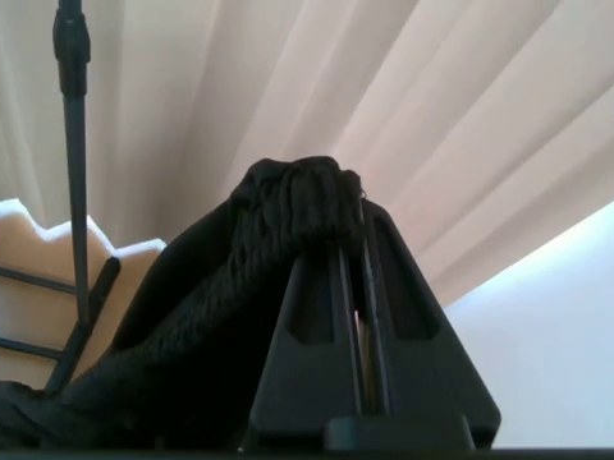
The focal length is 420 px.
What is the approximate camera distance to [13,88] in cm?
78.1

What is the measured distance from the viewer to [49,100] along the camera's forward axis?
831 millimetres

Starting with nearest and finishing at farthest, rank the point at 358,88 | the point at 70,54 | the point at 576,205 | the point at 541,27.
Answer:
1. the point at 70,54
2. the point at 541,27
3. the point at 358,88
4. the point at 576,205

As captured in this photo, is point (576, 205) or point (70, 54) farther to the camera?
point (576, 205)

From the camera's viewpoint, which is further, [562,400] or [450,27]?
[562,400]

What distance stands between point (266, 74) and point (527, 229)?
697 mm

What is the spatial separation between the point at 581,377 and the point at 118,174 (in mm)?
1082

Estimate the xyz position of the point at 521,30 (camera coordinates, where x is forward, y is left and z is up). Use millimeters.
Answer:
(619, -325, 303)

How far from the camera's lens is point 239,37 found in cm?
70.2

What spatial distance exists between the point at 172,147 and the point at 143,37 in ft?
0.921

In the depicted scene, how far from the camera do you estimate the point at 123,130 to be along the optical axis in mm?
835

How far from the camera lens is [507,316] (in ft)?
3.509

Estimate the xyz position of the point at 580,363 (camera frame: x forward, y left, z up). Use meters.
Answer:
(0.852, -0.574, -0.281)

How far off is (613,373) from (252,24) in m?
0.925

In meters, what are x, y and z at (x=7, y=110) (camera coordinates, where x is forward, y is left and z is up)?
(0.843, 0.600, 0.240)

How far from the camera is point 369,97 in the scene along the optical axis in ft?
2.427

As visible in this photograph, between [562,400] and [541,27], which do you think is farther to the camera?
[562,400]

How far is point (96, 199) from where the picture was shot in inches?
40.22

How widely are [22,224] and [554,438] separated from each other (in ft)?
4.554

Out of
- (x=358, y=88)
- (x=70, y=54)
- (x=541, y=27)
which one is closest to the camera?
(x=70, y=54)

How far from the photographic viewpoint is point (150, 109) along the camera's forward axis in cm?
81.4

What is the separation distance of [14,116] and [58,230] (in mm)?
411

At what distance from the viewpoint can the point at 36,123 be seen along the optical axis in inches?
33.76
